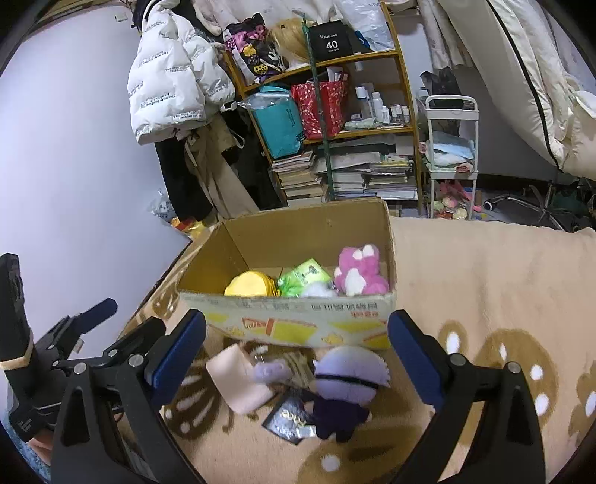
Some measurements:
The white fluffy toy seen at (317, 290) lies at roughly 26.6 cm from the camera.
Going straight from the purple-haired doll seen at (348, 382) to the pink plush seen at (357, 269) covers 13.5 cm.
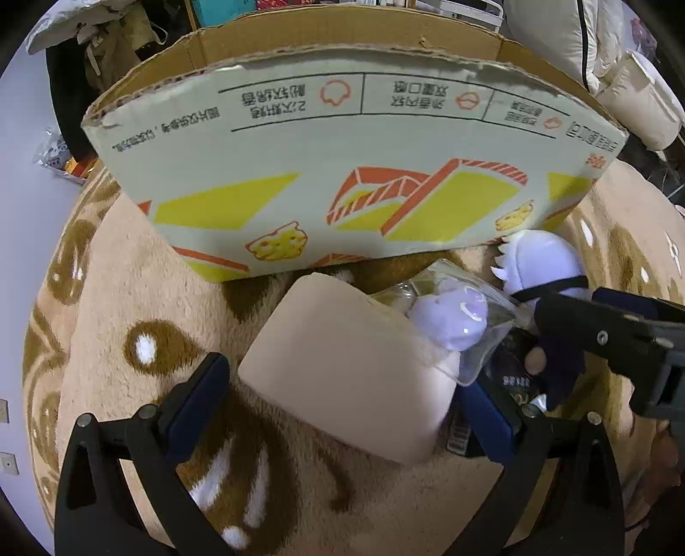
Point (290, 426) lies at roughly 11.6 cm from the camera.
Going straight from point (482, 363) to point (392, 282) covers 7.0 cm.
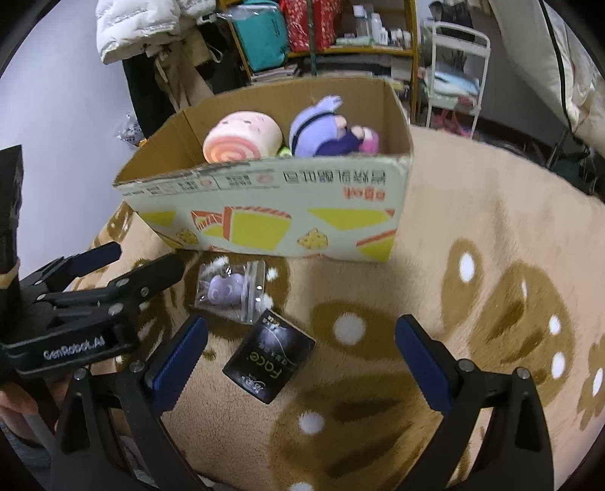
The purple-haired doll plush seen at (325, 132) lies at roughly 16.8 cm from the camera.
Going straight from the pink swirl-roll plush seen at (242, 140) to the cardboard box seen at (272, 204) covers 10.3 cm.
